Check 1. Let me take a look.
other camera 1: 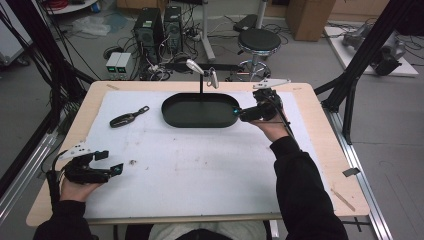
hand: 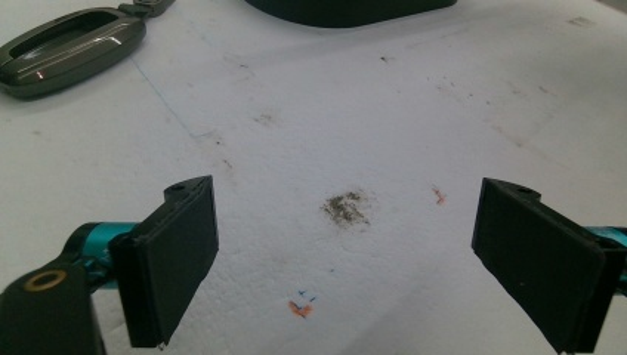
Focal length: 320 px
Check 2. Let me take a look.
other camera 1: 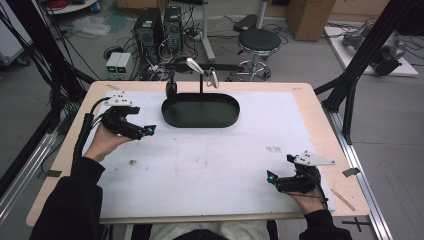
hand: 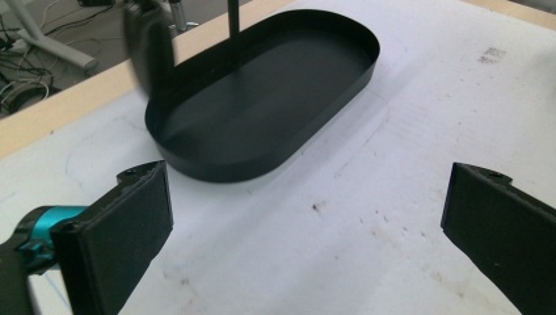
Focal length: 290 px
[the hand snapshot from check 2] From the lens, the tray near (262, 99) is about 12.5 in away.
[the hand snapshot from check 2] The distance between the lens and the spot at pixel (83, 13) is 65.6 in.
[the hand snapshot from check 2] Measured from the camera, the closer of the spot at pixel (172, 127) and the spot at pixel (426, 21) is the spot at pixel (172, 127).
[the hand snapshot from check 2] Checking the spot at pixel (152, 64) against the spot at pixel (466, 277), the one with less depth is the spot at pixel (466, 277).
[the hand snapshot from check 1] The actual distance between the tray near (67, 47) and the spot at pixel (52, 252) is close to 4.7 in.
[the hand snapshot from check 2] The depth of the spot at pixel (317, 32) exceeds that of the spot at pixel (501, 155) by 4.8 in.
